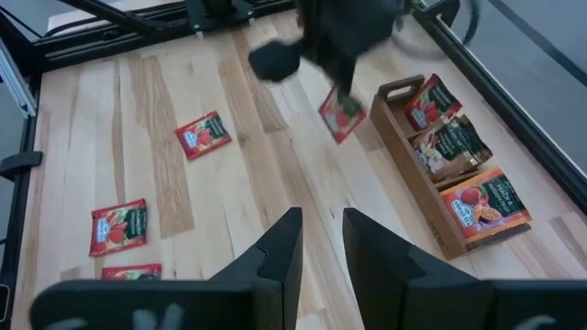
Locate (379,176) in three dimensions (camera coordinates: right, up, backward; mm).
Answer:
(121, -13, -426)

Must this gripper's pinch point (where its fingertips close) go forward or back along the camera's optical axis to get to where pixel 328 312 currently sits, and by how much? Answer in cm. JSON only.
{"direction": "forward", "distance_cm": 23.4}

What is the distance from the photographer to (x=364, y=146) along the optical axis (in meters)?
0.45

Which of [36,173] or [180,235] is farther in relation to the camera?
[36,173]

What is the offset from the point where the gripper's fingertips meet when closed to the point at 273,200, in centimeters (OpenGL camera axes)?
(-4.0, -2.8, -30.5)

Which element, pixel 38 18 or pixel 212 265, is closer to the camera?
pixel 212 265

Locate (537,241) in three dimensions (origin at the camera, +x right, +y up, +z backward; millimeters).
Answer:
(305, -94, -371)

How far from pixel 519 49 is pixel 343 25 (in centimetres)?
208.1

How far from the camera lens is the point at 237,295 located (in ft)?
0.12

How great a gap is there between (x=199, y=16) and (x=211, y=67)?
127mm

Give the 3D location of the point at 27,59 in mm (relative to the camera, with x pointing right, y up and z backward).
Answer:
(-487, 197, -538)

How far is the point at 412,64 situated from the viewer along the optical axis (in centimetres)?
53.1

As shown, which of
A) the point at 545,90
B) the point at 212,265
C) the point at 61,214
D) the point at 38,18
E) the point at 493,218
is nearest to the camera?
the point at 493,218

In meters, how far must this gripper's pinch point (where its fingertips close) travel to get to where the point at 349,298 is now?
0.28

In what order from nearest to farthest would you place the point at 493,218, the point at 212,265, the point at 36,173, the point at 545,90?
the point at 493,218
the point at 212,265
the point at 36,173
the point at 545,90

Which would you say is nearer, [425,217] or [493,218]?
[493,218]

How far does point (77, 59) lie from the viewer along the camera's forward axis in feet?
1.86

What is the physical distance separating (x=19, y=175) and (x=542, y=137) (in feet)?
2.56

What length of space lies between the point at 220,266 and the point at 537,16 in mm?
2520

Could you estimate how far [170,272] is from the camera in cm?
37.2

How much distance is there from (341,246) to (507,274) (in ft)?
0.65

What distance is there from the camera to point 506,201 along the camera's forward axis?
1.070 feet

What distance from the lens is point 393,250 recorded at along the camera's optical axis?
2.82 inches

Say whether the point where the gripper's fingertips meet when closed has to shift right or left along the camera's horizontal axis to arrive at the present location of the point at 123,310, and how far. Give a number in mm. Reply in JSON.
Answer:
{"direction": "left", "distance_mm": 32}

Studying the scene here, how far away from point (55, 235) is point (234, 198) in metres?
0.25

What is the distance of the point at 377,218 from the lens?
1.298ft

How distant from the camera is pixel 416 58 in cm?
53.8
